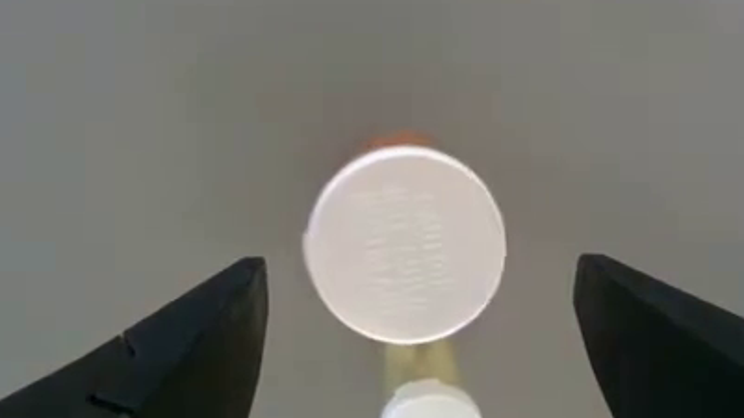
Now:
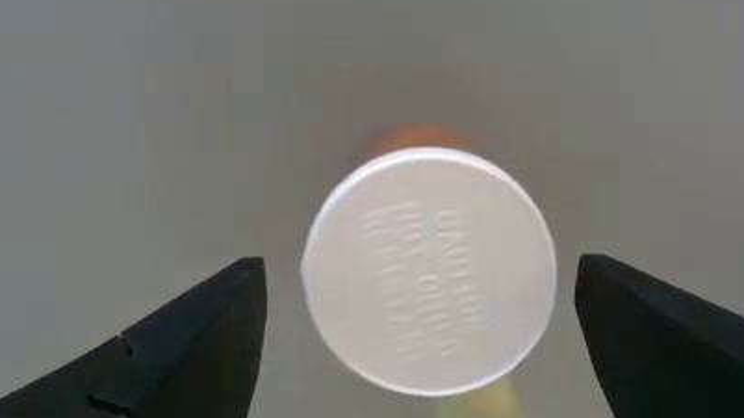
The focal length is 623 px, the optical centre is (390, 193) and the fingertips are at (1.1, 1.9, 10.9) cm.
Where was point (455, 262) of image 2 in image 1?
[429, 237]
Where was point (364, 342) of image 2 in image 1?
[353, 298]
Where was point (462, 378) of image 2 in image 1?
[425, 331]
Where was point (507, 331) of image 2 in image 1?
[465, 293]
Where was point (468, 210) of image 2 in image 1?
[439, 196]
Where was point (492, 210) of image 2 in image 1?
[457, 197]
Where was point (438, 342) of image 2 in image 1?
[410, 300]
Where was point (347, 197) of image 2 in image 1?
[342, 185]
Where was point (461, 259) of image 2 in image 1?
[433, 234]
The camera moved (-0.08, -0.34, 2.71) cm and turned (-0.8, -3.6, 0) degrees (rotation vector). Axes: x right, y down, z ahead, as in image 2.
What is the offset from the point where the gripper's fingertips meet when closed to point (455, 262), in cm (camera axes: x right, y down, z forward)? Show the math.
Match in image 1: (429, 237)
Lens distortion: small
With the camera's turn undone = (429, 237) rotated by (0.8, 3.6, 0) degrees = (468, 228)
Parallax in y = 228 − 262 = -34 px
Pixels from centre = 228 − 193 = 35 px
Depth = (focal length × move down − pixels from centre × move ahead) / parallax = (623 × (-0.34) − 35 × 2.71) / (-34) = (-211.82 − 94.85) / (-34) = -306.67 / (-34) = 9.0 cm
Right of the camera = (x − centre x) × depth / focal length = (455 − 390) × 9.0 / 623 = 0.9 cm
Down from the camera = (y − centre y) × depth / focal length = (262 − 193) × 9.0 / 623 = 1.0 cm
From the fingertips = (right, down, depth) − fingertips = (0.9, 1.0, 9.0) − (1.1, 1.9, 10.9) = (-0.2, -0.9, -1.9) cm
Would the fingertips close on that exact spot? maybe
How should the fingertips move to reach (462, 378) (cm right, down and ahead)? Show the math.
Match in image 1: (425, 331)
Lens distortion: small
With the camera's turn undone = (425, 331) rotated by (0.8, 3.6, 0) degrees = (464, 323)
Parallax in y = 323 − 378 = -55 px
Pixels from centre = 323 − 193 = 130 px
Depth = (focal length × move down − pixels from centre × move ahead) / parallax = (623 × (-0.34) − 130 × 2.71) / (-55) = (-211.82 − 352.3) / (-55) = -564.12 / (-55) = 10.3 cm
Right of the camera = (x − centre x) × depth / focal length = (462 − 390) × 10.3 / 623 = 1.2 cm
Down from the camera = (y − centre y) × depth / focal length = (378 − 193) × 10.3 / 623 = 3.1 cm
From the fingertips = (right, down, depth) − fingertips = (1.2, 3.1, 10.3) − (1.1, 1.9, 10.9) = (0.1, 1.2, -0.6) cm
Would the fingertips close on that exact spot? yes
